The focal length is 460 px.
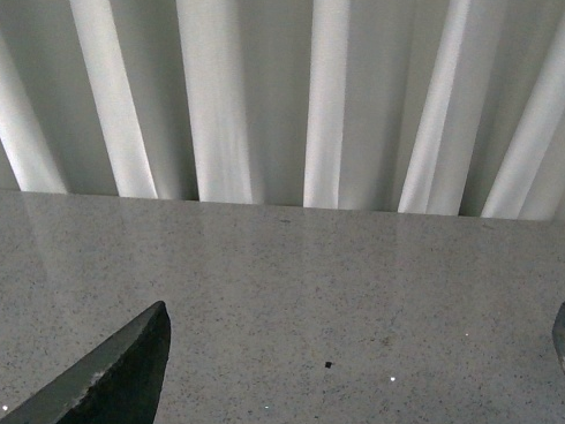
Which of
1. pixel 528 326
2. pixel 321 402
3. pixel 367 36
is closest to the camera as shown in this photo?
pixel 321 402

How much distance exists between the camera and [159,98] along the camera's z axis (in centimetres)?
62.0

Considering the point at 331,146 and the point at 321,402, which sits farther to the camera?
the point at 331,146

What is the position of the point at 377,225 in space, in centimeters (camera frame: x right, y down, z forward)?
(13.2, 1.8, 62.8)

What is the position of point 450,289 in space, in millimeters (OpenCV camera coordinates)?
(191, 88, 509)

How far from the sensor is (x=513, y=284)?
51.4 centimetres

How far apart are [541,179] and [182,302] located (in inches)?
19.20

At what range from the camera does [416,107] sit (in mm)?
582

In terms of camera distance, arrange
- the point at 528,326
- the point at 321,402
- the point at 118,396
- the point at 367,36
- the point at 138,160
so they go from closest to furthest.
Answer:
the point at 118,396, the point at 321,402, the point at 528,326, the point at 367,36, the point at 138,160

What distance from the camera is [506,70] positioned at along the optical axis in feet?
1.790

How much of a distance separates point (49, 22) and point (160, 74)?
149mm

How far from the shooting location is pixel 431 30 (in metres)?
0.531

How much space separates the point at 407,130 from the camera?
60.8 cm

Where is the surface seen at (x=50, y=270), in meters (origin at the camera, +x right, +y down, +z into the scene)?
(-0.272, 0.069, 0.555)

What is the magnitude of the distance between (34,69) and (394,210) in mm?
531

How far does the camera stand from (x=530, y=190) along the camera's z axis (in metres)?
0.612

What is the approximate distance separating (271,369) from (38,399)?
0.368m

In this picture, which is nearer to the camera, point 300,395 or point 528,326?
point 300,395

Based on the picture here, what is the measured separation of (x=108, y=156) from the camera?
694mm

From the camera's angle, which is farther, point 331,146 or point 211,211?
point 211,211

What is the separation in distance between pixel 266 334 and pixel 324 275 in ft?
0.367

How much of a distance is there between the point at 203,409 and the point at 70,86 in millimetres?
478

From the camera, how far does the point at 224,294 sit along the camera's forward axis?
0.510 meters
